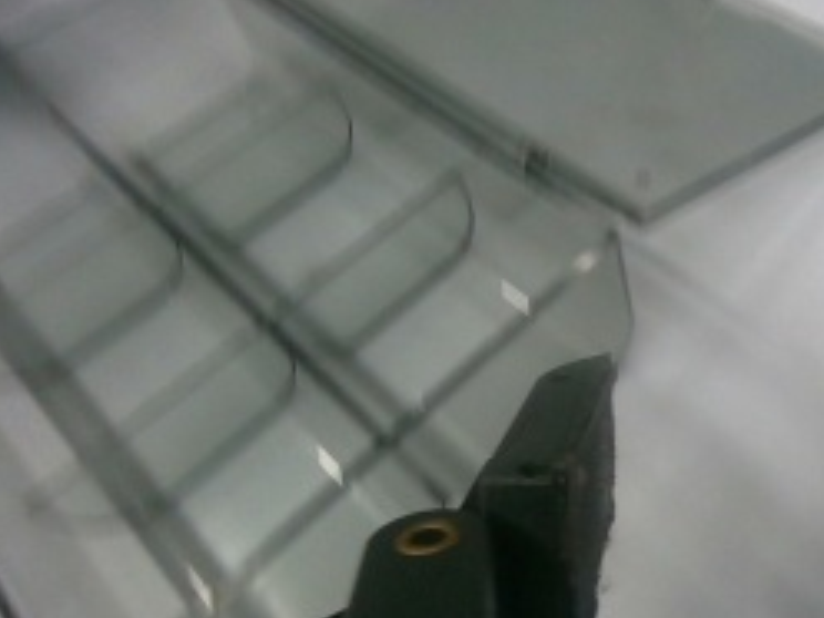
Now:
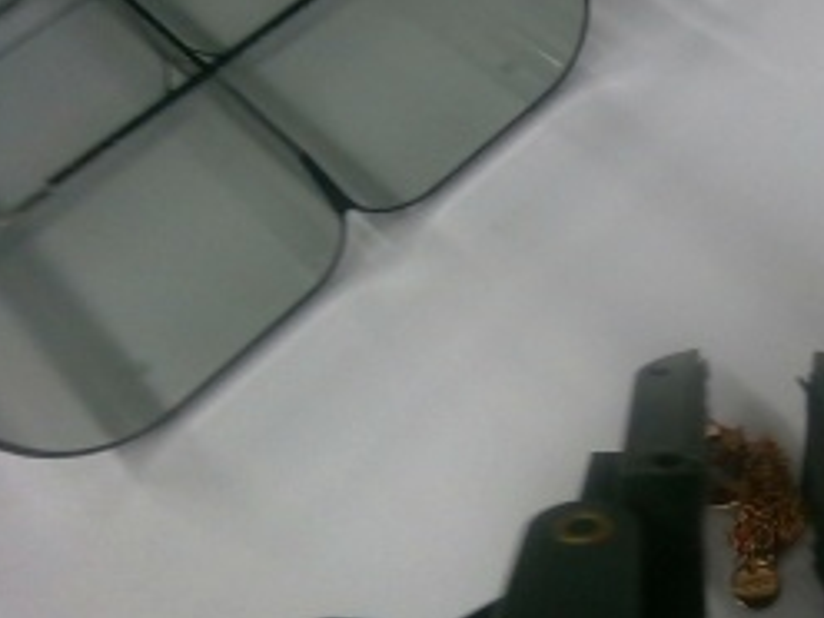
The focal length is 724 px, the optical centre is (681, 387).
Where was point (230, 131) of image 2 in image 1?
[345, 419]
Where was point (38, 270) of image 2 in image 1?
[193, 544]
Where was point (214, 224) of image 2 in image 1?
[335, 503]
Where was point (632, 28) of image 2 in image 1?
[666, 323]
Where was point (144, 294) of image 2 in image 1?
[281, 566]
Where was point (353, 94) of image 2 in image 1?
[444, 385]
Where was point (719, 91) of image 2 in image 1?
[737, 382]
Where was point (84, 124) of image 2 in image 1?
[225, 410]
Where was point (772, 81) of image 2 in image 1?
[779, 373]
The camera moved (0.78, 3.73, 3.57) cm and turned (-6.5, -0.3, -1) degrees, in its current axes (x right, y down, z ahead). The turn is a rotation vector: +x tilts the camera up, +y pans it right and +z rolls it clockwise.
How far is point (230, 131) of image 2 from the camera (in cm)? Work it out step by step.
Same point in image 1: (345, 419)
Lens distortion: small
Corrected for the turn = (345, 419) rotated by (6.5, 0.3, 1) degrees = (349, 331)
Disparity in y = 331 - 131 = 200 px
Pixels from centre = 331 - 387 = -56 px
Depth = (focal length * move down - pixels from centre * move ahead) / disparity = (724 * 3.73 - (-56) * 3.57) / 200 = (2700.52 - (-199.92)) / 200 = 2900.44 / 200 = 14.5 cm
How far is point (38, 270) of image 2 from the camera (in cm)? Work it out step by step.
Same point in image 1: (193, 544)
Lens distortion: small
Corrected for the turn = (193, 544) rotated by (6.5, 0.3, 1) degrees = (205, 451)
Disparity in y = 451 - 270 = 181 px
Pixels from centre = 451 - 387 = 64 px
Depth = (focal length * move down - pixels from centre * move ahead) / disparity = (724 * 3.73 - 64 * 3.57) / 181 = (2700.52 - 228.48) / 181 = 2472.04 / 181 = 13.7 cm
